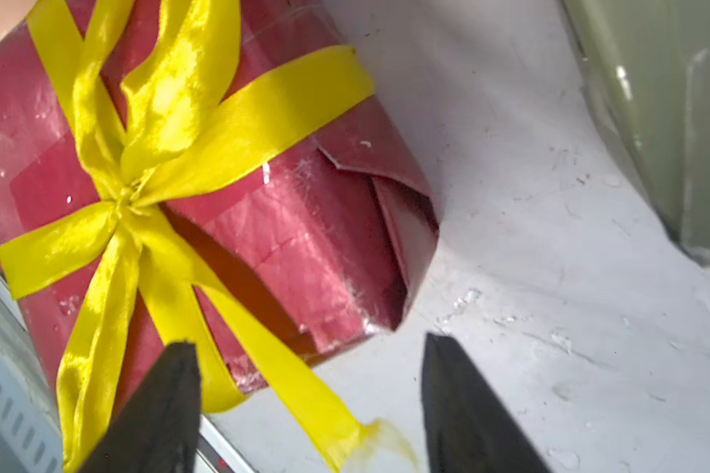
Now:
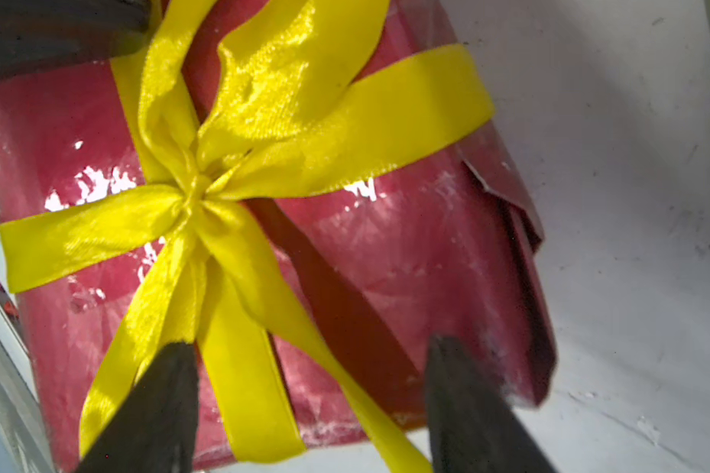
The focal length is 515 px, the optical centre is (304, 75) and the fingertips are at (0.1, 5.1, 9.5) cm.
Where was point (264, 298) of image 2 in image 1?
[186, 280]
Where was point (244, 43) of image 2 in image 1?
[138, 81]
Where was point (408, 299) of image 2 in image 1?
[289, 265]
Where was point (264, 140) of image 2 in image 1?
[165, 156]
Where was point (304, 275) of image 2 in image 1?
[210, 258]
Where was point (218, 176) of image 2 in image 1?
[137, 187]
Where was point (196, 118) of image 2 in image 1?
[119, 144]
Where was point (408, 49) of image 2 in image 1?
[268, 64]
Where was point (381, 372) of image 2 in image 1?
[281, 324]
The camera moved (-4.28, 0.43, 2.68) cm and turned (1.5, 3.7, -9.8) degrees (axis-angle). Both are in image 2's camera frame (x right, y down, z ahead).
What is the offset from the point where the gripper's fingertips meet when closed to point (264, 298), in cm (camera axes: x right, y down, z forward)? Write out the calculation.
Match in image 1: (186, 280)
Lens distortion: small
With the camera's turn undone = (186, 280) rotated by (-1.5, -3.7, 9.8) degrees = (113, 273)
Parallax in x = 113 - 264 = -151 px
Pixels from centre = 113 - 304 = -191 px
Depth = (focal length * move right - pixels from centre * move ahead) / parallax = (515 * (-4.28) - (-191) * 2.68) / (-151) = (-2204.2 - (-511.88)) / (-151) = -1692.32 / (-151) = 11.2 cm
Right of the camera ≈ -0.9 cm
Down from the camera ≈ 4.5 cm
Offset = (right, down, depth) - fingertips = (-0.9, 4.5, 11.2) - (0.1, 5.1, 9.5) = (-1.0, -0.6, 1.7) cm
Between the fingers? no
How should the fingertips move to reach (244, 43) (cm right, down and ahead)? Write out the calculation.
Match in image 1: (138, 81)
Lens distortion: small
With the camera's turn undone = (138, 81) rotated by (-1.5, -3.7, 9.8) degrees = (101, 63)
Parallax in x = 101 - 244 = -143 px
Pixels from centre = 101 - 304 = -203 px
Depth = (focal length * move right - pixels from centre * move ahead) / parallax = (515 * (-4.28) - (-203) * 2.68) / (-143) = (-2204.2 - (-544.04)) / (-143) = -1660.16 / (-143) = 11.6 cm
Right of the camera = (x - centre x) * depth / focal length = (244 - 304) * 11.6 / 515 = -1.4 cm
Down from the camera = (y - centre y) * depth / focal length = (43 - 75) * 11.6 / 515 = -0.7 cm
Offset = (right, down, depth) - fingertips = (-1.4, -0.7, 11.6) - (0.1, 5.1, 9.5) = (-1.5, -5.8, 2.1) cm
Between the fingers? no
